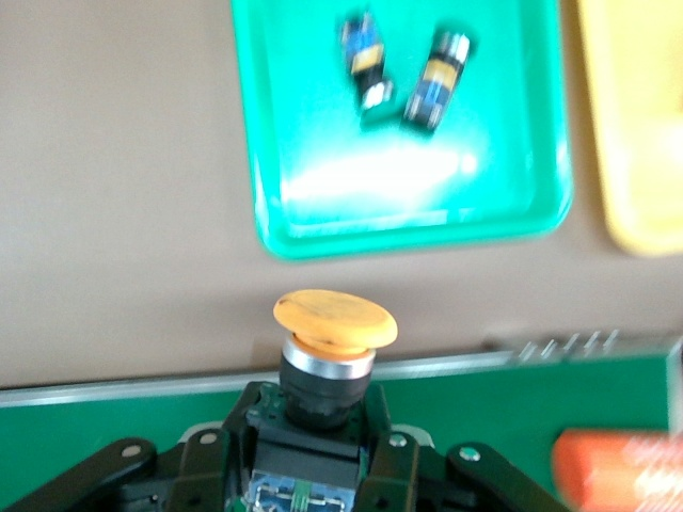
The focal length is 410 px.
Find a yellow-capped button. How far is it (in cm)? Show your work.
Pixel: (335, 322)
Edges: (273, 310), (395, 335)
Span in the image = √((395 - 273)² + (335 - 310)²) = 125 px
Real span ≈ 4.1 cm
Depth = focal length · real span / span in the image = 410 · 4.1 / 125 = 13.4 cm
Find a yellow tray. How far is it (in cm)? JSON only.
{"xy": [632, 36], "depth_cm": 33.7}
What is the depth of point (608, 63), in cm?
31.7
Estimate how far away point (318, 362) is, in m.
0.123
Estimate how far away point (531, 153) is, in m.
0.344
